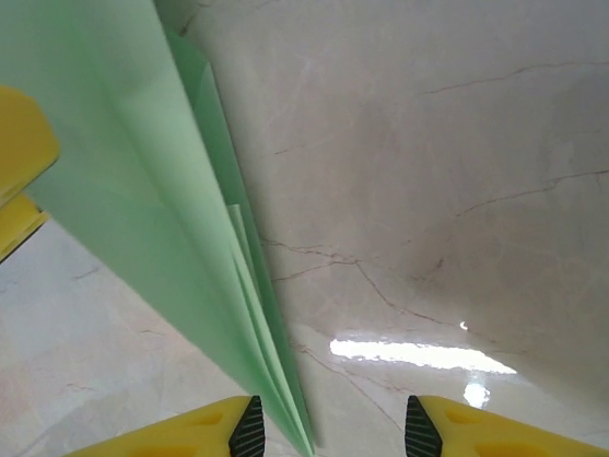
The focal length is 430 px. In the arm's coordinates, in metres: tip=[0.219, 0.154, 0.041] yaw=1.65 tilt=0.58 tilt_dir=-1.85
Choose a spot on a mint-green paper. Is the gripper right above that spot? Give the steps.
Mint-green paper: pixel (143, 182)
Spot straight below the gripper: (397, 352)
Error right in the image ≈ -0.089 m
Error up in the image ≈ 0.045 m
Image right, in the arm's axes = (cos(yaw), sin(yaw)) = (cos(1.65), sin(1.65)) = (-0.079, 0.997)
Image up, in the arm's axes = (-sin(yaw), cos(yaw)) = (-0.997, -0.079)
Move = error right × image right + error up × image up = -0.089 × (-0.079, 0.997) + 0.045 × (-0.997, -0.079) = (-0.038, -0.092) m
New position = tip + move = (0.219, 0.154) + (-0.038, -0.092) = (0.181, 0.062) m
Length of the move = √((-0.038)² + (-0.092)²) = 0.100 m
Lined up (within 0.02 m)? 0.100 ≥ 0.02, so no
